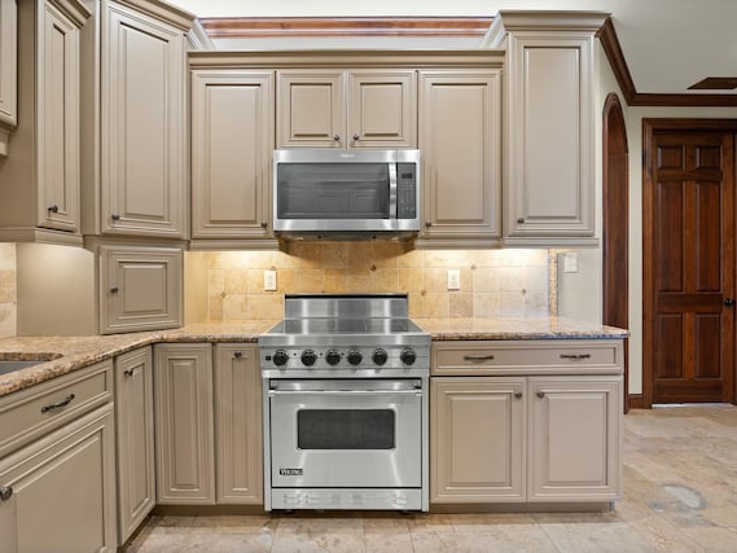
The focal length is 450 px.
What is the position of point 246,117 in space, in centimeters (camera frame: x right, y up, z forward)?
(-66, 86, 244)

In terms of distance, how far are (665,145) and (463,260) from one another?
8.01 feet

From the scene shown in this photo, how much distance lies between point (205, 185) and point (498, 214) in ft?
5.22

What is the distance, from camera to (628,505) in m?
2.34

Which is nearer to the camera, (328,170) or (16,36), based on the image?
(16,36)

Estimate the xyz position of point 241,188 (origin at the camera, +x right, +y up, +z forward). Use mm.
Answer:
(-689, 477, 2443)

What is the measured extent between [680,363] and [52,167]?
470cm

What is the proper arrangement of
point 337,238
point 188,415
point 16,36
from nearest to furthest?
point 16,36 < point 188,415 < point 337,238

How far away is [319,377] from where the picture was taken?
2132 millimetres

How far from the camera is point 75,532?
1529 millimetres

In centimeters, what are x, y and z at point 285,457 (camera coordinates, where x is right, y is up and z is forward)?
(-39, -86, 214)

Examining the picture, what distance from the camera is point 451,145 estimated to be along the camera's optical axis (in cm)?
248

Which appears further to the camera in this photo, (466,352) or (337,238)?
(337,238)

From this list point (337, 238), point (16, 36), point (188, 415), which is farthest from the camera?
point (337, 238)

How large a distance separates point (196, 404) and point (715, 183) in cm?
444

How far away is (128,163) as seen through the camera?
2.12m

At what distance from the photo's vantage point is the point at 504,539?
2.05 meters

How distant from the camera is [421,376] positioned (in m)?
2.15

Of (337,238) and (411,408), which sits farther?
(337,238)

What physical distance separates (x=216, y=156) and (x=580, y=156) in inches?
76.2

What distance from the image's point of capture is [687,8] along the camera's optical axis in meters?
2.62

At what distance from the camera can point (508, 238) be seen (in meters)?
2.45

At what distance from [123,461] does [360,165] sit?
175cm
